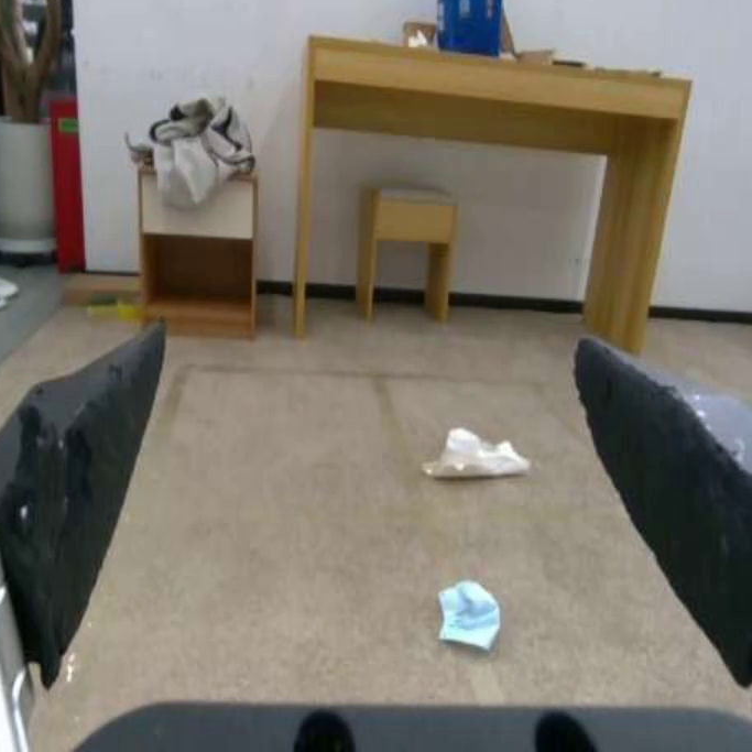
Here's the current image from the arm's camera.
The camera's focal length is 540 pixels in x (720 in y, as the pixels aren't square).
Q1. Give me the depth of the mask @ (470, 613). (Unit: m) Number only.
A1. 0.906

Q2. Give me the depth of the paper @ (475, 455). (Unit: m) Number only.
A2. 1.268

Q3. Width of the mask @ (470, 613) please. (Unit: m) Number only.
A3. 0.099

